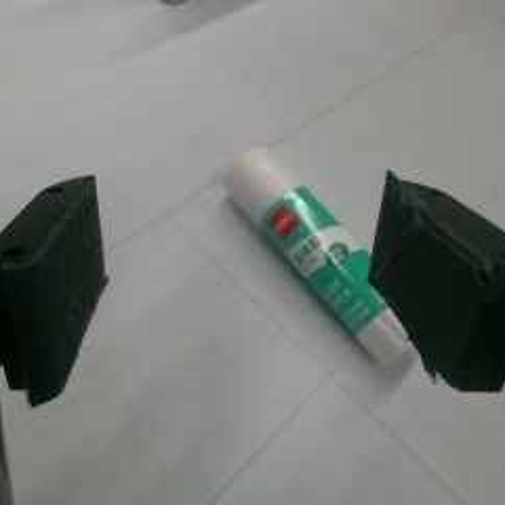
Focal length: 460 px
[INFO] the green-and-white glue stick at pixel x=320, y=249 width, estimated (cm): 2
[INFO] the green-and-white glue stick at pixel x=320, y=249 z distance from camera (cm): 17
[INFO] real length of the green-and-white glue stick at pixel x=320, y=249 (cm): 9
